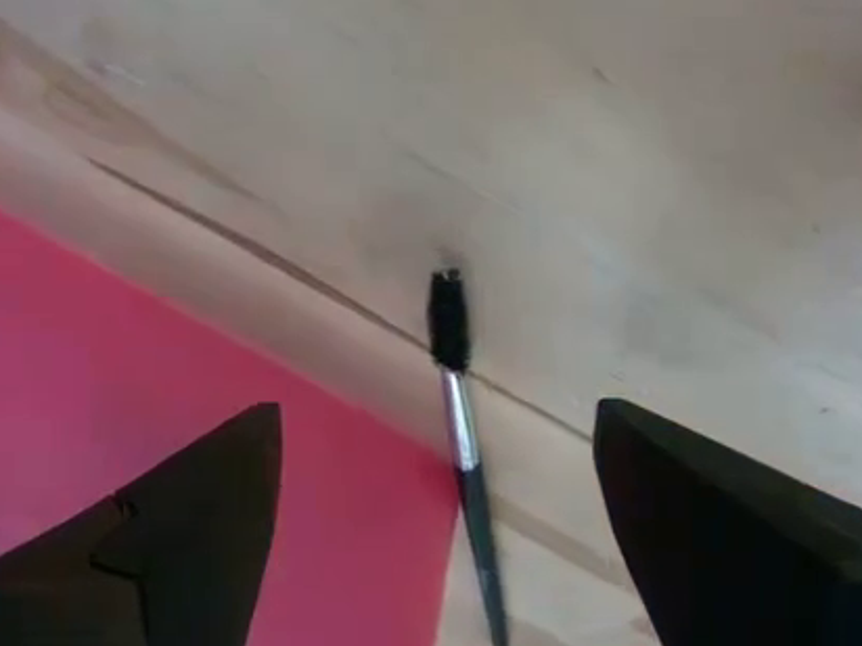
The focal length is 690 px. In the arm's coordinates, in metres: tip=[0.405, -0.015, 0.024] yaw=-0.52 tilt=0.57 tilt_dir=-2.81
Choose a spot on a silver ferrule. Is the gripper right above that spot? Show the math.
Silver ferrule: pixel (459, 442)
Spot straight below the gripper: (504, 318)
Offset right in the picture ≈ -0.005 m
Offset up in the picture ≈ -0.038 m
Picture right, in the arm's axes = (cos(yaw), sin(yaw)) = (cos(-0.52), sin(-0.52)) = (0.868, -0.497)
Picture up, in the arm's axes = (-sin(yaw), cos(yaw)) = (0.497, 0.868)
Move = offset right × picture right + offset up × picture up = -0.005 × (0.868, -0.497) + (-0.038) × (0.497, 0.868) = (-0.023, -0.030) m
New position = tip + move = (0.405, -0.015) + (-0.023, -0.030) = (0.382, -0.045) m
Length of the move = √((-0.023)² + (-0.030)²) = 0.038 m
Lined up (within 0.02 m)? 0.038 ≥ 0.02, so no
